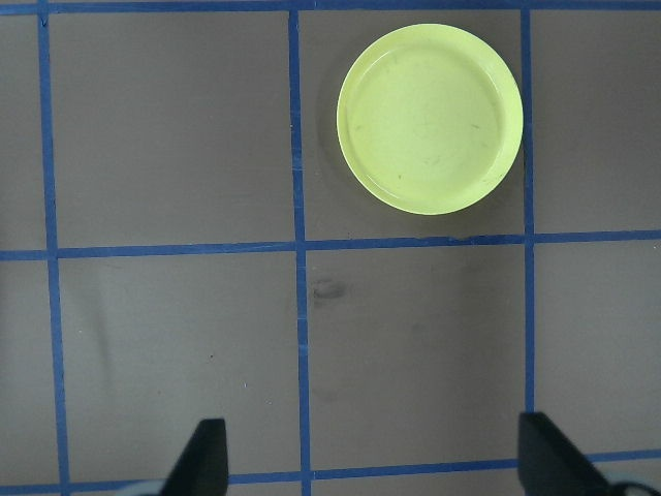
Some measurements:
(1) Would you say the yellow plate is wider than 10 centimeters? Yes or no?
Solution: Yes.
